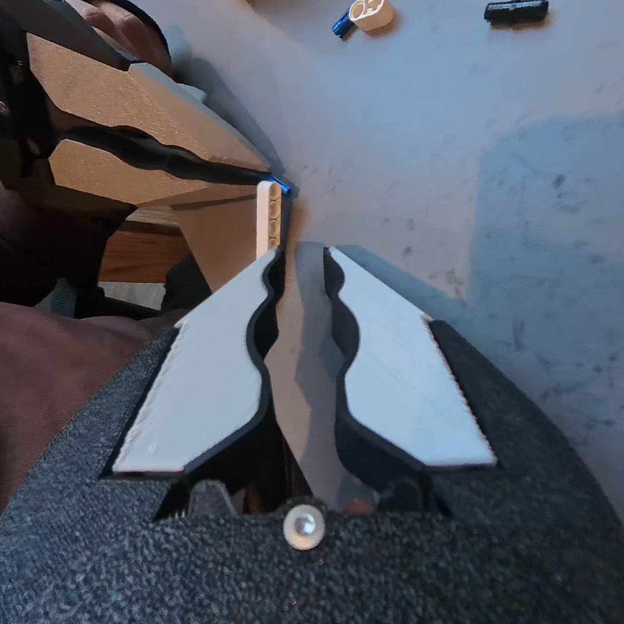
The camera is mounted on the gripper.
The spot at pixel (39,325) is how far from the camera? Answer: approx. 29.0 centimeters
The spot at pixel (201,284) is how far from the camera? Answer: approx. 39.6 centimeters
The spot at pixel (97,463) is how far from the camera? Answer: approx. 6.5 centimeters
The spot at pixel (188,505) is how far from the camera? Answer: approx. 6.4 centimeters
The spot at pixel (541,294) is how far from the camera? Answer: approx. 10.5 centimeters
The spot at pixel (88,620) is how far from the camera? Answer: approx. 4.5 centimeters
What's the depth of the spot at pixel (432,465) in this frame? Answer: approx. 6.6 centimeters
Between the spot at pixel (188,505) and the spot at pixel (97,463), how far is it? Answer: approx. 1.7 centimeters
